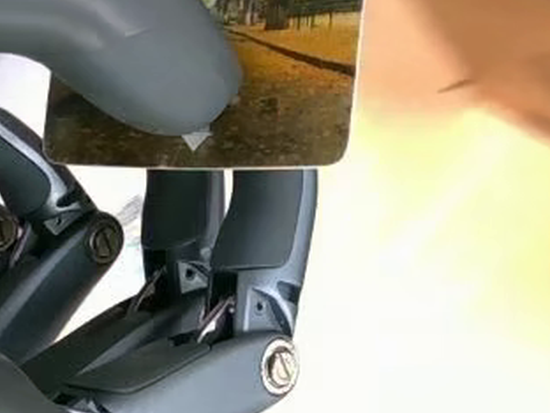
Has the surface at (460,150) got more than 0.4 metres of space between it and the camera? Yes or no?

No.

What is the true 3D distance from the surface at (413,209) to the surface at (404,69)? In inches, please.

Around 2.4 inches.

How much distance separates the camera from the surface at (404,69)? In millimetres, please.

Around 295 millimetres.

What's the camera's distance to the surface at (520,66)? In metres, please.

Around 0.253 metres.

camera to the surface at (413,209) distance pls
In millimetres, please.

Around 322 millimetres.

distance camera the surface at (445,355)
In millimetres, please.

Around 360 millimetres.

